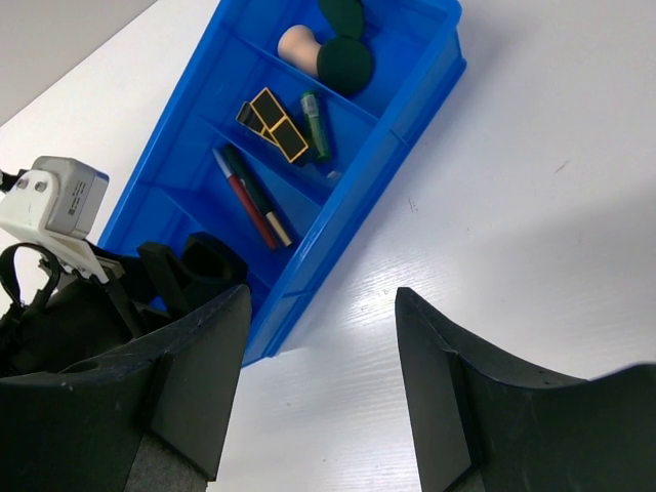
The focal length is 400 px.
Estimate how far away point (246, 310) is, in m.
0.14
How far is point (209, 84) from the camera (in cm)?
37.4
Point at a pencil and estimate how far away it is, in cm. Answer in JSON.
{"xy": [247, 202], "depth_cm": 40.8}
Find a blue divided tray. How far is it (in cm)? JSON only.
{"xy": [178, 195], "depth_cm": 40.7}
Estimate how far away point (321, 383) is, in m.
0.39
